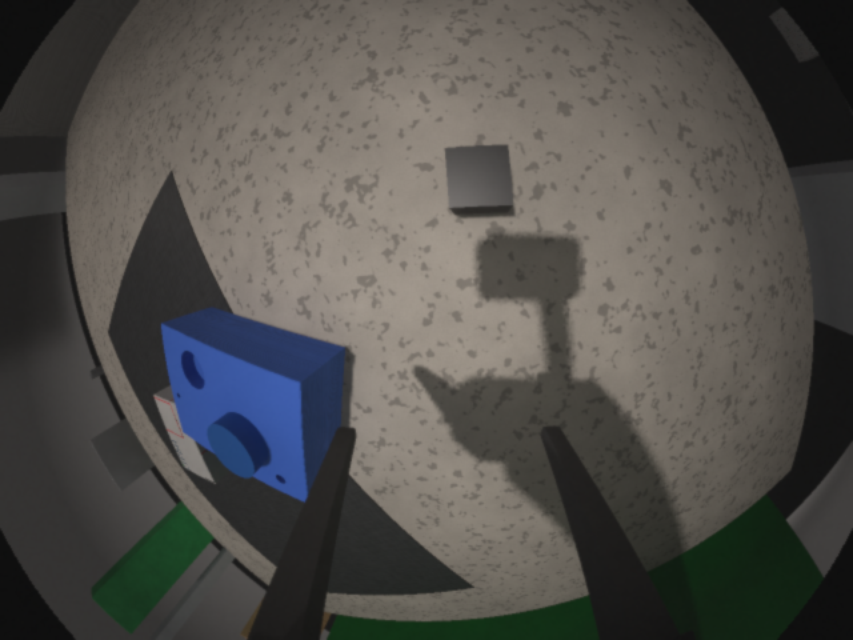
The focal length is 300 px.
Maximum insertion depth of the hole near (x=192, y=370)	11 millimetres
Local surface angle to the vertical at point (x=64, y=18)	0 degrees
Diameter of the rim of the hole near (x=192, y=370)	25 millimetres
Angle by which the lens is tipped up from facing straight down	18 degrees
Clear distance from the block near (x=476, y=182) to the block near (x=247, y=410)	93 millimetres
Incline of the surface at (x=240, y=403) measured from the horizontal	0 degrees
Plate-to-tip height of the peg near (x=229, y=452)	14 millimetres
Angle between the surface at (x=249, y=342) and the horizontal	90 degrees
